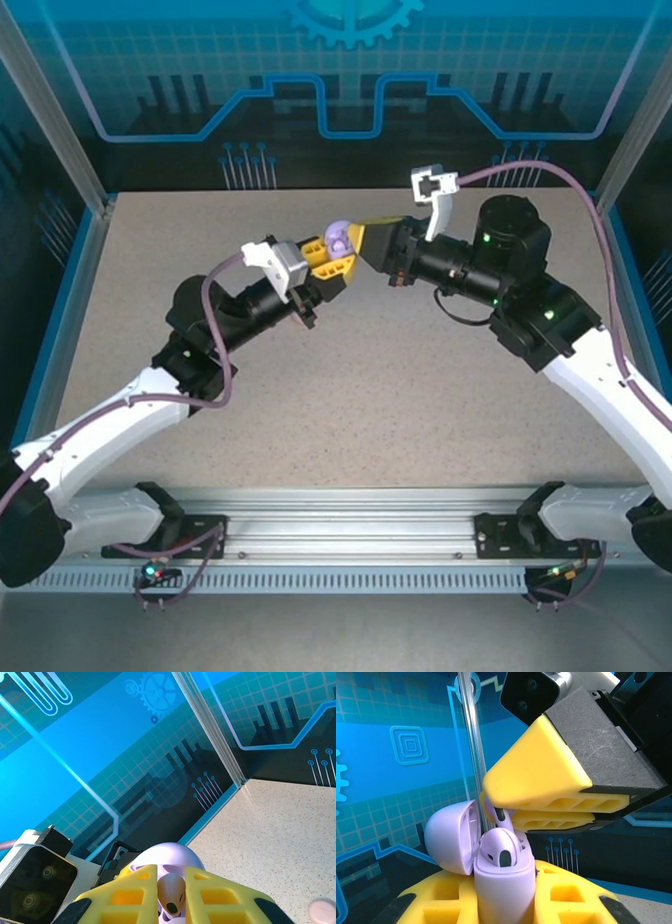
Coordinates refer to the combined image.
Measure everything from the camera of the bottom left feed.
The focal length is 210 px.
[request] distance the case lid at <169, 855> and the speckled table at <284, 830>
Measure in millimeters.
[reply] Approx. 597 millimeters.
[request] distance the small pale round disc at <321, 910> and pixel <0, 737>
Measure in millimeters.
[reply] Approx. 851 millimeters.
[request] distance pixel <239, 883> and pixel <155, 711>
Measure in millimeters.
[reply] Approx. 613 millimeters.
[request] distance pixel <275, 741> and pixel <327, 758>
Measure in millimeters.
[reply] Approx. 151 millimeters.
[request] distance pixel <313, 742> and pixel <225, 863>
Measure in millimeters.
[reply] Approx. 424 millimeters.
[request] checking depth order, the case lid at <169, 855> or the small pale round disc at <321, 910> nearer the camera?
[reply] The case lid.
